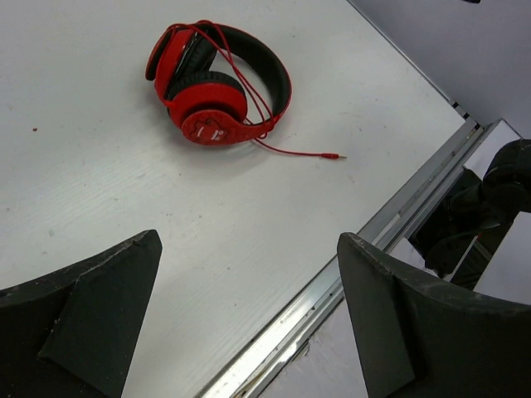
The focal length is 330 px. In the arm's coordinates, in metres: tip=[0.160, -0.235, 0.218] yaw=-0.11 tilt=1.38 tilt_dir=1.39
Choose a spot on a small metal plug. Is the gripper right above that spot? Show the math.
Small metal plug: pixel (334, 156)
Where the gripper would land: (185, 309)
Error right in the picture ~ 0.181 m
Error up in the picture ~ 0.216 m
Picture right, in the arm's axes = (cos(yaw), sin(yaw)) = (cos(-0.11), sin(-0.11)) = (0.994, -0.110)
Picture up, in the arm's axes = (-sin(yaw), cos(yaw)) = (0.110, 0.994)
Move = error right * picture right + error up * picture up = 0.181 * (0.994, -0.110) + 0.216 * (0.110, 0.994) = (0.204, 0.195) m
Target = tip + move = (0.160, -0.235) + (0.204, 0.195) = (0.364, -0.040) m
Length of the move = sqrt(0.204**2 + 0.195**2) = 0.282 m
Lined up (within 0.02 m)? 0.282 >= 0.02, so no
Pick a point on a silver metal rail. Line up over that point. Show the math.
Silver metal rail: pixel (398, 224)
Where the gripper would land: (185, 309)
Error right in the picture ~ 0.281 m
Error up in the picture ~ 0.132 m
Picture right, in the arm's axes = (cos(yaw), sin(yaw)) = (cos(-0.11), sin(-0.11)) = (0.994, -0.110)
Picture up, in the arm's axes = (-sin(yaw), cos(yaw)) = (0.110, 0.994)
Move = error right * picture right + error up * picture up = 0.281 * (0.994, -0.110) + 0.132 * (0.110, 0.994) = (0.294, 0.100) m
Target = tip + move = (0.160, -0.235) + (0.294, 0.100) = (0.454, -0.135) m
Length of the move = sqrt(0.294**2 + 0.100**2) = 0.311 m
Lined up before the move (within 0.02 m)? 0.311 >= 0.02, so no
